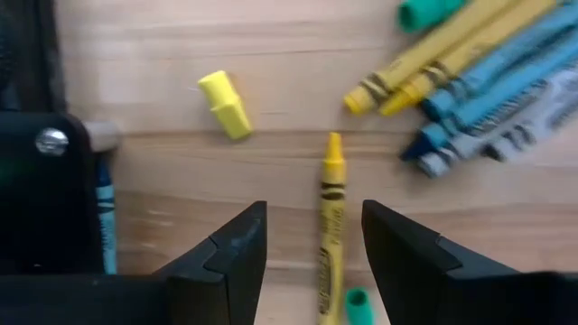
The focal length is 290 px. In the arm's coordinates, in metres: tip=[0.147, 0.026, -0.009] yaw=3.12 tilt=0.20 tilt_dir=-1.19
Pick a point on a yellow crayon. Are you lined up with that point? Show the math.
Yellow crayon: pixel (330, 229)
Where the gripper would land: (317, 214)
Error right in the picture: about 0.005 m
Error up in the picture: about -0.006 m
Picture right, in the arm's axes = (cos(yaw), sin(yaw)) = (cos(3.12), sin(3.12)) = (-1.000, 0.022)
Picture up, in the arm's axes = (-sin(yaw), cos(yaw)) = (-0.022, -1.000)
Move = error right * picture right + error up * picture up = 0.005 * (-1.000, 0.022) + (-0.006) * (-0.022, -1.000) = (-0.005, 0.006) m
New position = tip + move = (0.147, 0.026) + (-0.005, 0.006) = (0.142, 0.032) m
Distance to move = sqrt((-0.005)^2 + 0.006^2) = 0.008 m
Lined up (within 0.02 m)? 0.008 < 0.02, so yes
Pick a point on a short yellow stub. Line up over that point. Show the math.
Short yellow stub: pixel (226, 103)
Where the gripper would land: (317, 214)
Error right in the picture: about -0.033 m
Error up in the picture: about 0.041 m
Picture right, in the arm's axes = (cos(yaw), sin(yaw)) = (cos(3.12), sin(3.12)) = (-1.000, 0.022)
Picture up, in the arm's axes = (-sin(yaw), cos(yaw)) = (-0.022, -1.000)
Move = error right * picture right + error up * picture up = -0.033 * (-1.000, 0.022) + 0.041 * (-0.022, -1.000) = (0.032, -0.042) m
New position = tip + move = (0.147, 0.026) + (0.032, -0.042) = (0.179, -0.016) m
Distance to move = sqrt(0.032^2 + (-0.042)^2) = 0.053 m
Already lined up (within 0.02 m)? 0.053 >= 0.02, so no
